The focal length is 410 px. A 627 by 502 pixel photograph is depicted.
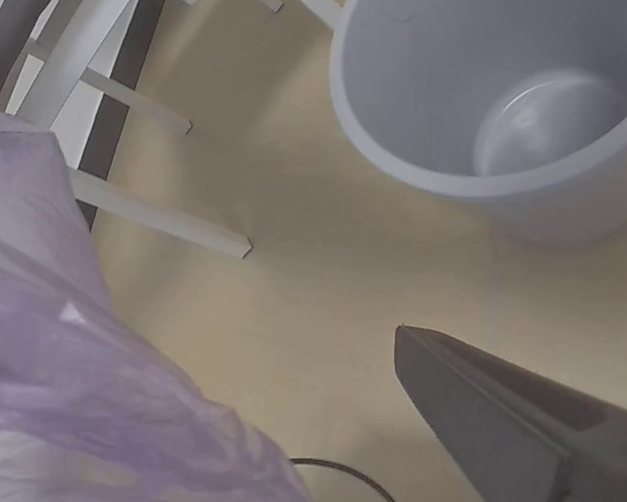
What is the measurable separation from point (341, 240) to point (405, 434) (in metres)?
0.235

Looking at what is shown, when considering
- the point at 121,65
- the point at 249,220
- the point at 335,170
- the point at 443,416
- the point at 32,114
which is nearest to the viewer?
the point at 443,416

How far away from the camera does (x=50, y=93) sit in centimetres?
32.6

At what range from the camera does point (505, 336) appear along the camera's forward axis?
39.9cm

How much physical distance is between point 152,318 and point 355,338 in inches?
16.78

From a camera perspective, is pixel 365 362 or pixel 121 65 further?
pixel 121 65

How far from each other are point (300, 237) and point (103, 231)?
65.9cm

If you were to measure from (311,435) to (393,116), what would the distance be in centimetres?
37.1

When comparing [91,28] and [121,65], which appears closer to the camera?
[91,28]

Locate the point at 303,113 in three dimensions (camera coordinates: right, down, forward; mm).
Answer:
(-10, -211, 630)

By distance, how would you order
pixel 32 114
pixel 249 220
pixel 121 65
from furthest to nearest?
pixel 121 65, pixel 249 220, pixel 32 114

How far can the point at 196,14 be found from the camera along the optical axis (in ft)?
3.221

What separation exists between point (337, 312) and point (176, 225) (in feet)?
0.769

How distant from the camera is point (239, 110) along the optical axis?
741 millimetres

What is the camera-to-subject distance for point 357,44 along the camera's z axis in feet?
0.941

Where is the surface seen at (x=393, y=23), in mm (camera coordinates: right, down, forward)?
(72, -175, 303)

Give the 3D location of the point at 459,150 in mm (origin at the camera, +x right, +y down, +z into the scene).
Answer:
(150, -93, 413)

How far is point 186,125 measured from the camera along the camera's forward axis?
0.834 m

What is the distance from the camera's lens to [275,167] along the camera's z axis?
645 millimetres

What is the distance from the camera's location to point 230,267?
65.6 centimetres

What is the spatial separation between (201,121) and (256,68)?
17.3 centimetres

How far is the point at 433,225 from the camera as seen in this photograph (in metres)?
0.468

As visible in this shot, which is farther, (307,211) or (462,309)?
(307,211)
